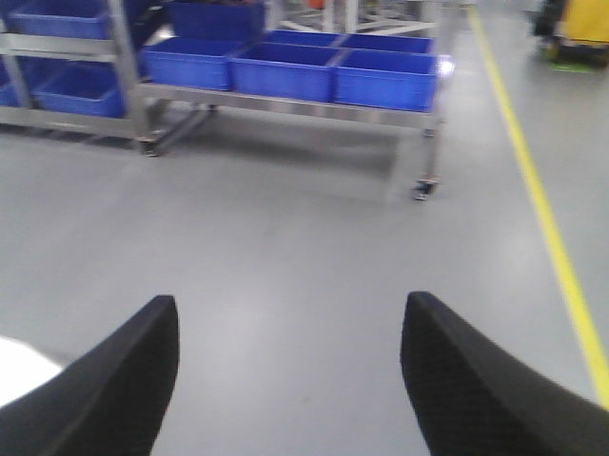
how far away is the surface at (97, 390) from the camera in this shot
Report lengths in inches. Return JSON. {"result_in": 2.9}
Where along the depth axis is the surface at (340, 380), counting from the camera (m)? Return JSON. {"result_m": 1.306}
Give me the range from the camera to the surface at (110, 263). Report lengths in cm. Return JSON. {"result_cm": 173.7}
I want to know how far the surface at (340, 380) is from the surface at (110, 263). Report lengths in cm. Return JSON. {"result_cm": 95.1}
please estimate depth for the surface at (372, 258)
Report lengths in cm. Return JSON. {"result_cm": 178.4}
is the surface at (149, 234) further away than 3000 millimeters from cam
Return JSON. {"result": false}
